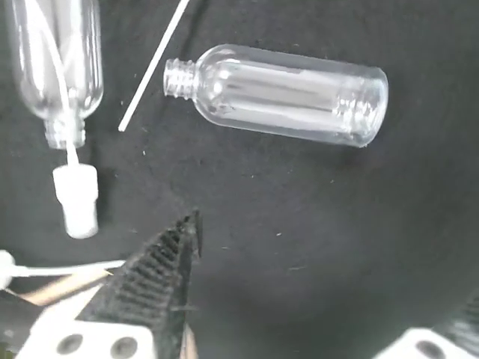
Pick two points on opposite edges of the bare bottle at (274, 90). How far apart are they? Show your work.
Physical span ≈ 4.6 cm
Endpoints: (268, 132), (281, 53)
Span in pixels = √((281 - 268)² + (132 - 53)²) = 80 px
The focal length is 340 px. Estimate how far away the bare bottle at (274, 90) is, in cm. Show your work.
Depth = focal length × physical span / span in pixels = 340 × 4.6 / 80 = 19.5 cm
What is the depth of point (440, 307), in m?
0.262
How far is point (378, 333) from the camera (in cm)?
26.4
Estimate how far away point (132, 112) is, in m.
0.202
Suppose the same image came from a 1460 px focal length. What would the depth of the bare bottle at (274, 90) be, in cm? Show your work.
Depth = focal length × physical span / span in pixels = 1460 × 4.6 / 80 = 83.9 cm
